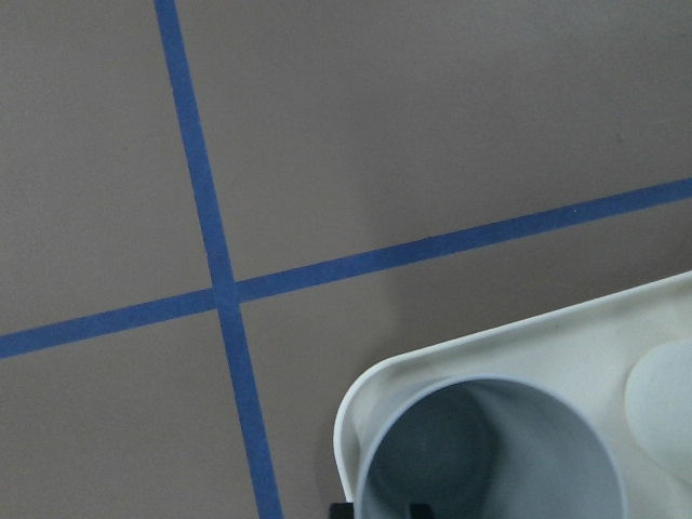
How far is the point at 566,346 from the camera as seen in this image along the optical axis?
0.230m

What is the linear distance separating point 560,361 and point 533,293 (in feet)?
0.108

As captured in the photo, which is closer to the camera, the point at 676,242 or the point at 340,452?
the point at 340,452

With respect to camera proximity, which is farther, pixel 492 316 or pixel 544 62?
pixel 544 62

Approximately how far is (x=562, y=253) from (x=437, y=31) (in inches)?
4.97

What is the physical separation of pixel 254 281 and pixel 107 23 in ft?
0.480

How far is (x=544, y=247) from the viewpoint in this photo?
9.41 inches

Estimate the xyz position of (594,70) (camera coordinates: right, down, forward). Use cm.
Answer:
(12.5, -9.7, 25.4)

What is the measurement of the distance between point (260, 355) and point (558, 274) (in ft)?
0.471

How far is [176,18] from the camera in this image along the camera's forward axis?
0.246 meters

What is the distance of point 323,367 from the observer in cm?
22.5

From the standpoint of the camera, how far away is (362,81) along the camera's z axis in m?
0.246

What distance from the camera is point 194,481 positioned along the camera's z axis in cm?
21.5

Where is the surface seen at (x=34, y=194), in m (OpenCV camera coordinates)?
(-0.143, -0.031, 0.229)

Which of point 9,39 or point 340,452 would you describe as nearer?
point 340,452

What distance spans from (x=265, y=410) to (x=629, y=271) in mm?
182

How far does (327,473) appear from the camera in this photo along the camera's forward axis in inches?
8.61

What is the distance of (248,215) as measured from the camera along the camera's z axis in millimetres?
233

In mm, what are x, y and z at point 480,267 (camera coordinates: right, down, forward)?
(63, 2, 236)

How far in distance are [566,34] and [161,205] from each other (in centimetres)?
21.9

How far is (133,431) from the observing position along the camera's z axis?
0.711 ft
